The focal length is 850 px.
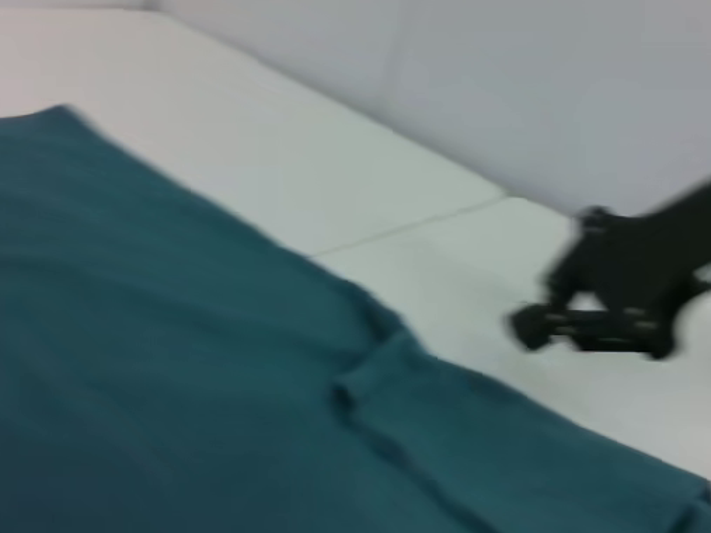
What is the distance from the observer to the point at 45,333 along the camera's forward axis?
47.3 centimetres

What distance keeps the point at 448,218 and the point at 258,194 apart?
19.0 centimetres

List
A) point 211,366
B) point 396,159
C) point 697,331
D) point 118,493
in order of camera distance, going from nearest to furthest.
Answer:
point 118,493 → point 211,366 → point 697,331 → point 396,159

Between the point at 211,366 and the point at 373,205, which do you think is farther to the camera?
the point at 373,205

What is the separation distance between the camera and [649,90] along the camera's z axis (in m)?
0.838

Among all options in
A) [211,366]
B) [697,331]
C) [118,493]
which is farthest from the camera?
[697,331]

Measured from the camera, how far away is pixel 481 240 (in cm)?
79.4

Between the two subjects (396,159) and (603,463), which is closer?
(603,463)

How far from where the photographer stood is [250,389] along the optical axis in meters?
0.483

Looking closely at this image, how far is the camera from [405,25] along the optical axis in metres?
0.966

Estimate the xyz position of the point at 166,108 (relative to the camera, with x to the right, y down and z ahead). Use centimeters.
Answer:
(-19.2, -16.0, 87.0)

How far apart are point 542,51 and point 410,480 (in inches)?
22.55

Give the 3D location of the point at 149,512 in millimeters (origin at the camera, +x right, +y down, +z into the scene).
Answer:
(-92, 110, 378)

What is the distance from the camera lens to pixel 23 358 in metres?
0.447

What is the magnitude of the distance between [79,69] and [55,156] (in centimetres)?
25.0

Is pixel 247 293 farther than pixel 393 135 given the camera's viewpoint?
No

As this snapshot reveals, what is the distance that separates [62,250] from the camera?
55.8 centimetres

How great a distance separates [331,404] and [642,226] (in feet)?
0.666

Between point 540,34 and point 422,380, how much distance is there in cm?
48.5

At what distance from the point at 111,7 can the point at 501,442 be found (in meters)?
0.878

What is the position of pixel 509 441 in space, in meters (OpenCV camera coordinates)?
(0.091, 0.104, 0.508)

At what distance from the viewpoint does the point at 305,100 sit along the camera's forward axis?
3.405 feet

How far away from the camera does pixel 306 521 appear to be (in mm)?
401
